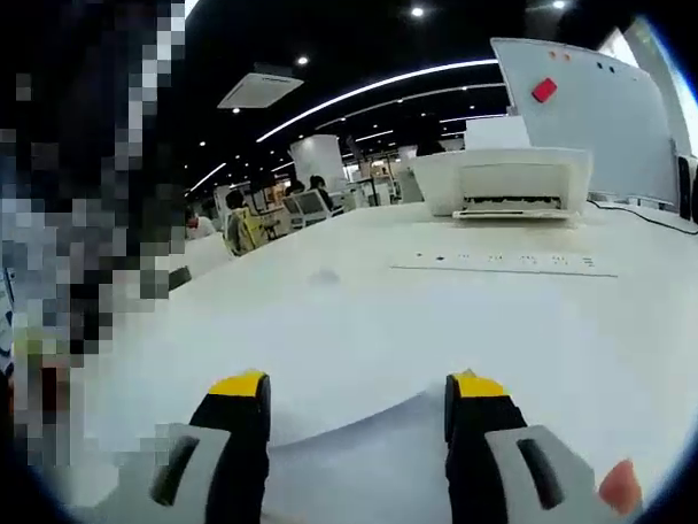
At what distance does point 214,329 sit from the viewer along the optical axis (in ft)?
0.733

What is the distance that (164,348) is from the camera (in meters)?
0.194

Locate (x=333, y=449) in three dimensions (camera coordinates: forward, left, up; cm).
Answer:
(8.8, 0.8, -8.8)

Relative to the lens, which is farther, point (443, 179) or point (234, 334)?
point (443, 179)

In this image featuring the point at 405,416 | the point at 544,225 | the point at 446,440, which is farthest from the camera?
the point at 544,225

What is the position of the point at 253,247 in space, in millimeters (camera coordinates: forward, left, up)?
(2383, 1002, 153)

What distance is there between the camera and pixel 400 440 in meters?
0.087

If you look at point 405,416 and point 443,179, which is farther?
point 443,179

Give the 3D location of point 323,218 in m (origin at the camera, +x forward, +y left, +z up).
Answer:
(2.901, 0.316, 0.525)

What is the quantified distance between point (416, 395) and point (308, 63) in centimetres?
370.0

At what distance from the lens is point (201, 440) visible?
4.9cm

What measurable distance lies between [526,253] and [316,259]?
12.36 inches

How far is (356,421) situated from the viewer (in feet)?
0.338

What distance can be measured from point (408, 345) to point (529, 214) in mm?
378

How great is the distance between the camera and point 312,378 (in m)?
0.139

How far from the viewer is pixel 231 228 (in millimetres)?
2244

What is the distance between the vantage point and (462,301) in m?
0.187

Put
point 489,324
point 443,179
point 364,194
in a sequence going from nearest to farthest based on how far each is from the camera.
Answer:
1. point 489,324
2. point 443,179
3. point 364,194

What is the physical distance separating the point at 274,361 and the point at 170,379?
4.10 inches

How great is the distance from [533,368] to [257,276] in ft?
1.217

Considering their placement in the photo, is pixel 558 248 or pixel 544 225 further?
pixel 544 225

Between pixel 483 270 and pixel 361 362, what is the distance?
170mm

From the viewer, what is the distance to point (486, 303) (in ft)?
0.571
